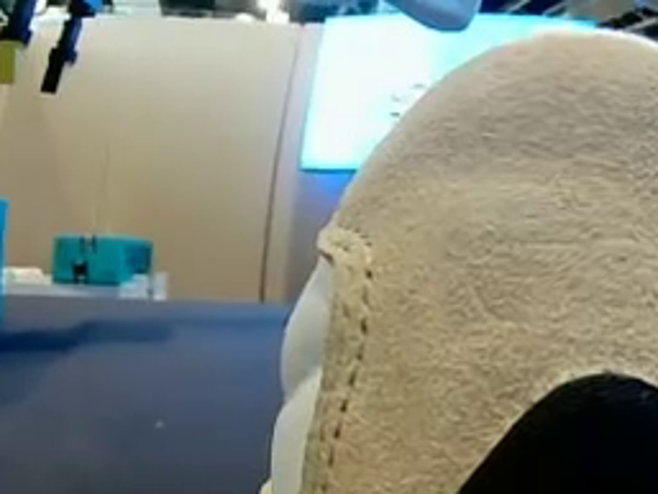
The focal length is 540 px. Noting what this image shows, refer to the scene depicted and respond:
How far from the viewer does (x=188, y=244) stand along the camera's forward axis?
2.333 m

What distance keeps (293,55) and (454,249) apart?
248.0cm

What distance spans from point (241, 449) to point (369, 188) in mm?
212

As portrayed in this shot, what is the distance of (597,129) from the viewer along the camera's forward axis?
0.062 metres

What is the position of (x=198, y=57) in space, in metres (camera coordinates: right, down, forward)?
(-0.641, -0.867, 2.352)

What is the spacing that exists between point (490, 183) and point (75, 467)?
22.0 centimetres

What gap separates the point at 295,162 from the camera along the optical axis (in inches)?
92.69

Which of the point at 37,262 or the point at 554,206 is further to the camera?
the point at 37,262

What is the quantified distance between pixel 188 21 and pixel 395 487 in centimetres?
264.3

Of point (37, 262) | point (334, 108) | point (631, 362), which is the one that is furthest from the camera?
point (37, 262)

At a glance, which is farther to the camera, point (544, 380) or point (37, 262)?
point (37, 262)

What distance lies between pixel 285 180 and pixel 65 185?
1.057 meters

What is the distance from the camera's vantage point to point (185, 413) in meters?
0.303

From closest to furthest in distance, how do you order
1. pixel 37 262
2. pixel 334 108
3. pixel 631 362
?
pixel 631 362
pixel 334 108
pixel 37 262

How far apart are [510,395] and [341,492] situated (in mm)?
24

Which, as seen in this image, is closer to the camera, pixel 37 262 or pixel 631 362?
pixel 631 362

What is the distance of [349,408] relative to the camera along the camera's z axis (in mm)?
63

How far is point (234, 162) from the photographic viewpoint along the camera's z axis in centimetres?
234.6

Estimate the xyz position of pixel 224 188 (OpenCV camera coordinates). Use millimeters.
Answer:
(-466, -262, 2343)

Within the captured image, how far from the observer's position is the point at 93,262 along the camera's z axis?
1.824 metres

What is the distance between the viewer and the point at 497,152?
66 millimetres

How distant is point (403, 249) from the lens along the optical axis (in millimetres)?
66

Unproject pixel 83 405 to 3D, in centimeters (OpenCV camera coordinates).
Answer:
(-15.5, 8.5, 29.6)
